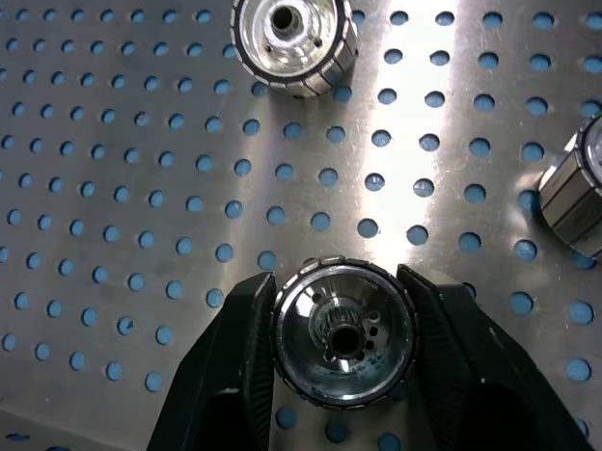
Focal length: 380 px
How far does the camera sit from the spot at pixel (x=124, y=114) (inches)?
6.2 in

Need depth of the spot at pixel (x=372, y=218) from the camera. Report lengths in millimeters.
125 mm

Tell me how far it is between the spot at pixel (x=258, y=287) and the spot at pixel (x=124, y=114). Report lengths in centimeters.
10.6 cm

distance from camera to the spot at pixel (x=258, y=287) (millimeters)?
97 mm

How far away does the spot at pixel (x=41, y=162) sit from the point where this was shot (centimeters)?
16.1 cm

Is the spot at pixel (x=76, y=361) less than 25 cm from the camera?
yes

